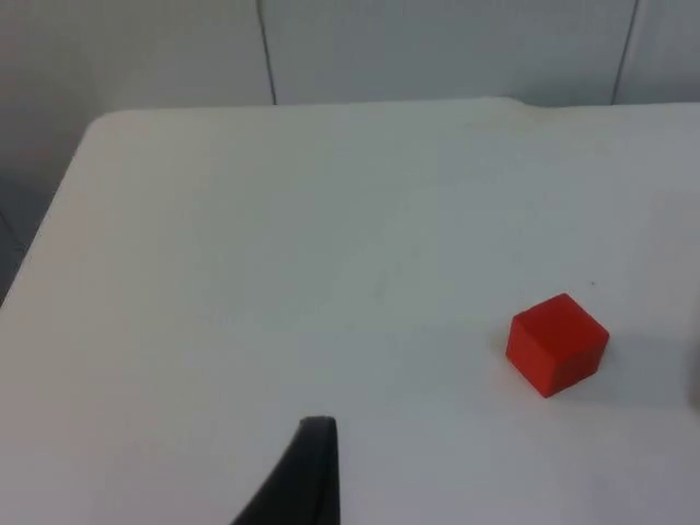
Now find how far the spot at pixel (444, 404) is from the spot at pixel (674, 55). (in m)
Roughly 0.506 m in a straight line.
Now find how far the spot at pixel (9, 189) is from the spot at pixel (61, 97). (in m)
Roughly 0.174 m in a straight line.
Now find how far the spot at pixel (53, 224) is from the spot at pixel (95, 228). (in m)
Roughly 0.044 m in a straight line.
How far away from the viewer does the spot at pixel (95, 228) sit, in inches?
Somewhere near 25.8 in.
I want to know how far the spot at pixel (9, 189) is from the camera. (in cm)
Somewhere near 88.3 cm.
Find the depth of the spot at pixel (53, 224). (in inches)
The depth is 26.1 in.
